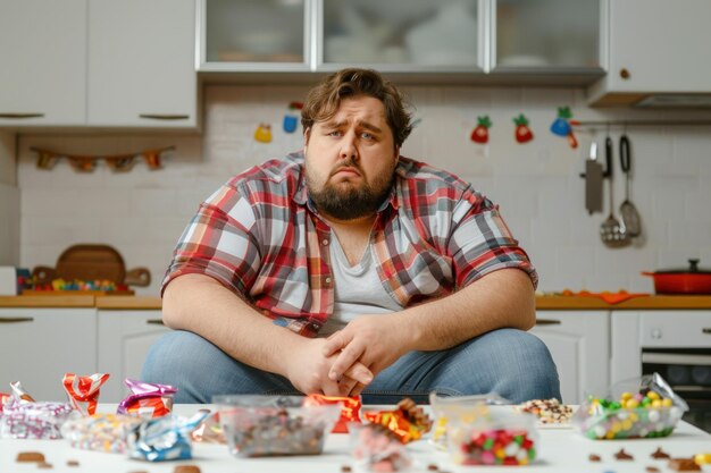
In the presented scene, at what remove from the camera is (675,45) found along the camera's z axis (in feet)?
11.7

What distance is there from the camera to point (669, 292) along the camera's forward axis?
11.2 feet

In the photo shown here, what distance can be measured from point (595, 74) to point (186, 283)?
2.11 meters

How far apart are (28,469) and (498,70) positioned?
274 centimetres

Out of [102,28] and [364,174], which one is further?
[102,28]

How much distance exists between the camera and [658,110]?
384cm

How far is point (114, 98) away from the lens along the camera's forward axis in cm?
353

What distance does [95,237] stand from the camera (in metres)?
3.79

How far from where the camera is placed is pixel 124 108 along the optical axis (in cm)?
353

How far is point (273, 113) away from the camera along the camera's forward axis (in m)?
3.81

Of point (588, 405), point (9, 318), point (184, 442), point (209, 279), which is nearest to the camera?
point (184, 442)

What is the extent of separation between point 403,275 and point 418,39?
1.63 meters

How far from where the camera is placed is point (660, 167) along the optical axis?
383 centimetres

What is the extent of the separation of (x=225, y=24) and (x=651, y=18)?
1609 millimetres

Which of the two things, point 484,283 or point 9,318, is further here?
point 9,318

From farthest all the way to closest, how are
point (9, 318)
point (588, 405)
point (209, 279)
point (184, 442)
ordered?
point (9, 318), point (209, 279), point (588, 405), point (184, 442)

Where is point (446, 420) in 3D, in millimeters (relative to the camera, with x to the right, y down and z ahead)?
(117, 236, 1211)

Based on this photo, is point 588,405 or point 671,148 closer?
point 588,405

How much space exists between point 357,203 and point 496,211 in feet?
1.12

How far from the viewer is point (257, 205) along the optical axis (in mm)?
2182

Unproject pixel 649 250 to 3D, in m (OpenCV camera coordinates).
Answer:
(1.19, 0.06, 3.81)

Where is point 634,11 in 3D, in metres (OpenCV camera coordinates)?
(1.05, -0.85, 3.55)

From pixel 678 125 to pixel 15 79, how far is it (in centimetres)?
260
